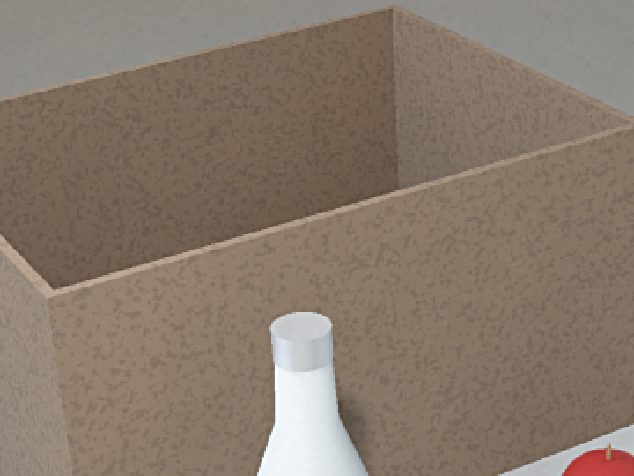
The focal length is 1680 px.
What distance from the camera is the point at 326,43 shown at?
126.7 centimetres

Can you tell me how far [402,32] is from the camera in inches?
50.43

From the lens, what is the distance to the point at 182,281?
925 millimetres

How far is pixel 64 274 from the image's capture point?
1.23 m

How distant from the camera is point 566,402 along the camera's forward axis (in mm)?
1109

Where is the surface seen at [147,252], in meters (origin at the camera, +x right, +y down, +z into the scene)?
(-0.127, 0.011, 1.255)

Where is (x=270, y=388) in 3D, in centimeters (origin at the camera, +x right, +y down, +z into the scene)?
(-2.7, 8.8, 98.2)

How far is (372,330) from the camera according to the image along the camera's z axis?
100.5 centimetres

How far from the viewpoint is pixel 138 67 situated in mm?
1199

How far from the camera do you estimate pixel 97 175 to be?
121.1cm

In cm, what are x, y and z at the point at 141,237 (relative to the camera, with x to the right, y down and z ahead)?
(-13.0, -0.1, 124.8)

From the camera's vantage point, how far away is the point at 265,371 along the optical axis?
0.98 m
